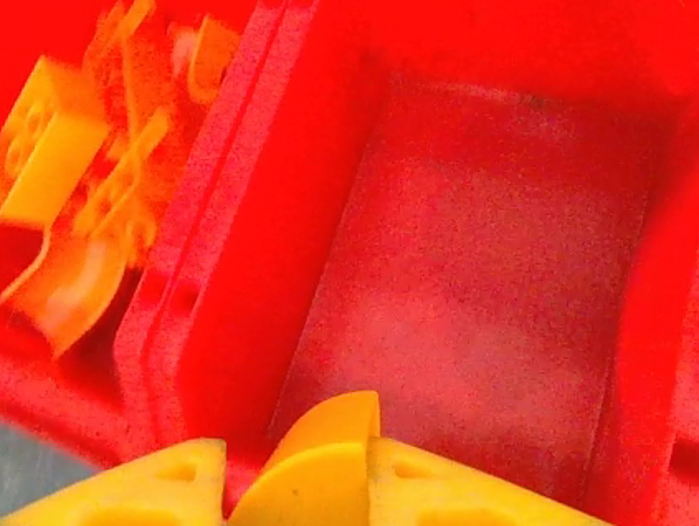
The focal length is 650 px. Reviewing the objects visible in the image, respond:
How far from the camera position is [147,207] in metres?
0.197

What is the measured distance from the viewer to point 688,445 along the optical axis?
0.128 meters

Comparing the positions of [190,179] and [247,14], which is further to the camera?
[247,14]

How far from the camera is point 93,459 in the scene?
200 millimetres

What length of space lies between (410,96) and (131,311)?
0.452ft

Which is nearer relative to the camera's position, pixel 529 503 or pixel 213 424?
pixel 529 503

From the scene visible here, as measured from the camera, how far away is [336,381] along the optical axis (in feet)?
0.725

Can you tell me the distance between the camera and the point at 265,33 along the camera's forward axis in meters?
0.175

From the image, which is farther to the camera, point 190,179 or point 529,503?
point 190,179

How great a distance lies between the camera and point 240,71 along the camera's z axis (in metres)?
0.173

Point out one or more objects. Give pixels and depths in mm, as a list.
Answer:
- curved yellow brick (321, 444): 81 mm

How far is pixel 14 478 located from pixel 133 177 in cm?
12.7

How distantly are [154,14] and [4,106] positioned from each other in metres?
0.065

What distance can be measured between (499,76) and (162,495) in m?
0.195

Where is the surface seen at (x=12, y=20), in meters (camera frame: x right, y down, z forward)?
(-0.121, -0.087, 0.217)

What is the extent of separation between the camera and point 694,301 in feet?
0.444

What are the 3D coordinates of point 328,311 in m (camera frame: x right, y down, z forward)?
(-0.008, 0.017, 0.228)

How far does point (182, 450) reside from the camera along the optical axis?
0.086 meters
